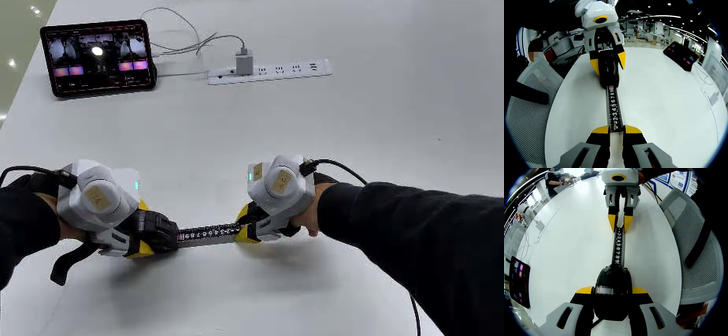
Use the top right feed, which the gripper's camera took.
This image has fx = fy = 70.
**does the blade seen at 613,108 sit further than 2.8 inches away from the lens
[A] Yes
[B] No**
A

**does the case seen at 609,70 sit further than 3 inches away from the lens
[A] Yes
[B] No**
A

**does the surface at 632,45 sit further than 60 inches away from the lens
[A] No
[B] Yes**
B

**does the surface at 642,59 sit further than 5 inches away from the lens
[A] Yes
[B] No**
A

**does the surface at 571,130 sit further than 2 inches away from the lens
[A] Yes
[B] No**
A

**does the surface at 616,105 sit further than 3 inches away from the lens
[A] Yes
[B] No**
A

